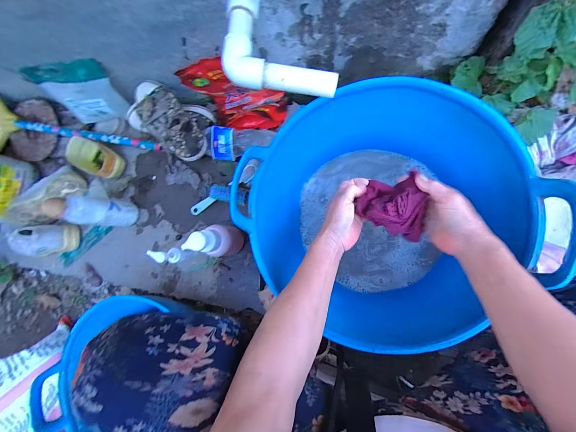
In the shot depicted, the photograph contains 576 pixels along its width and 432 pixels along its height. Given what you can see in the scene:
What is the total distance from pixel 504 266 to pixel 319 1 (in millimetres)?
419

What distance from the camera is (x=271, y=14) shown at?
38.9cm

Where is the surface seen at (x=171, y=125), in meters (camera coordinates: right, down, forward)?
(-0.249, -0.194, 0.529)

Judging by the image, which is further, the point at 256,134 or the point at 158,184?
the point at 158,184

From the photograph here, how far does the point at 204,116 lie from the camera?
58.4 cm

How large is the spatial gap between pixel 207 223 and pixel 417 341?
1.692ft

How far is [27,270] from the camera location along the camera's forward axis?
0.837 m

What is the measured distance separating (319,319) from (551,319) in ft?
0.710

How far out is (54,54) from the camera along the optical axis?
0.537 meters

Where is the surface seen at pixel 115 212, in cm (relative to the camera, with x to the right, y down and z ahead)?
(-42.3, -0.9, 60.6)

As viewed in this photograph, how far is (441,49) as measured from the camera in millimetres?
422

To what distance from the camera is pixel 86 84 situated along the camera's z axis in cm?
59.7

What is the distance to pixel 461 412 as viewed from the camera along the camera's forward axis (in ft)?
0.998

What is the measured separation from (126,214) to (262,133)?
40.9 centimetres

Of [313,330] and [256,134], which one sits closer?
[313,330]

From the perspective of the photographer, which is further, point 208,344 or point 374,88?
point 374,88

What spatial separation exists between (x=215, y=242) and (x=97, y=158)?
0.538 m

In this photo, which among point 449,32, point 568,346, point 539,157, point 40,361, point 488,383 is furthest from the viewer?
point 40,361

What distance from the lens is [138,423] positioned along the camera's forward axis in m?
0.228

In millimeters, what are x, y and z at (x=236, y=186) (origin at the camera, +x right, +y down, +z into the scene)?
(-77, -43, 369)

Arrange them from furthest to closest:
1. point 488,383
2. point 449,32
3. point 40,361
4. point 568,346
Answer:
1. point 40,361
2. point 449,32
3. point 488,383
4. point 568,346

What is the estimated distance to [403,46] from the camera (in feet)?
1.383

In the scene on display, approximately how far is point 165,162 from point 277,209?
1.264ft
